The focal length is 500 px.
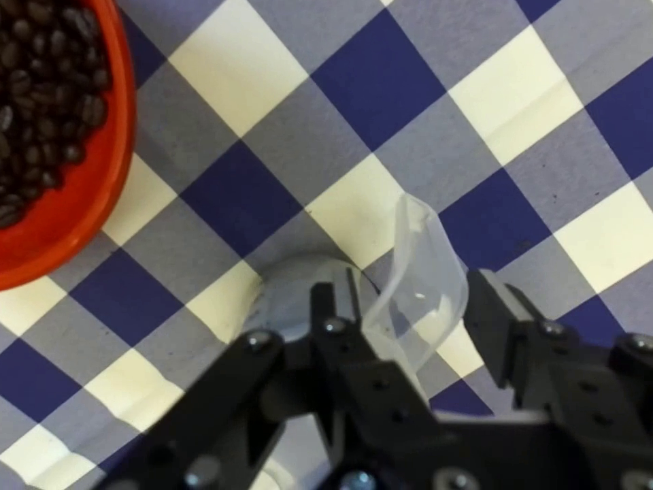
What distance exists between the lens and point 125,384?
27.6 cm

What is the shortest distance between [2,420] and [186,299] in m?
0.14

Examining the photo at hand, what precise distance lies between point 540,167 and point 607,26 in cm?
6.0

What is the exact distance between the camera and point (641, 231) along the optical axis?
0.24 meters

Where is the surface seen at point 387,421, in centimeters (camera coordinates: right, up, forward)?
(1.1, -3.1, 8.9)

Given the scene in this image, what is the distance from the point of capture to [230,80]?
0.21 metres

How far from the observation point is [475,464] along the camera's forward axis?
0.255 ft

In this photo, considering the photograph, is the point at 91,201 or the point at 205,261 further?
the point at 205,261

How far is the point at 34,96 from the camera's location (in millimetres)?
197

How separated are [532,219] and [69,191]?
21.1cm

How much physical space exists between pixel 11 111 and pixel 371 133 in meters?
0.15

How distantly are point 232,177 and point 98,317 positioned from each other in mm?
106

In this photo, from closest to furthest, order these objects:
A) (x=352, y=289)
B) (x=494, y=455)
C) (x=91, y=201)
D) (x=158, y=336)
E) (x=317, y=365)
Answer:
1. (x=494, y=455)
2. (x=317, y=365)
3. (x=352, y=289)
4. (x=91, y=201)
5. (x=158, y=336)

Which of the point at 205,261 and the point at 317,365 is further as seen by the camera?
the point at 205,261

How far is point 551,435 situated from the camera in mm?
93

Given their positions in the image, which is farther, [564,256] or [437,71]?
[564,256]

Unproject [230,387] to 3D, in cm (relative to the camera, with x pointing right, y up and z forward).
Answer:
(-2.0, -3.0, 10.3)

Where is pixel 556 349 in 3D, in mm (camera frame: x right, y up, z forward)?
(54, -25, 120)

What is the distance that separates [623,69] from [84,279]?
0.26 meters

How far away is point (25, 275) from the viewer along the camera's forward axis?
185 mm

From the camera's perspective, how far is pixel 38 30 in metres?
0.19

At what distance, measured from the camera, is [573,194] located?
23.3 cm

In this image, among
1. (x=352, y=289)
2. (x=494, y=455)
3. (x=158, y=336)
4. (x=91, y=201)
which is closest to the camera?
(x=494, y=455)
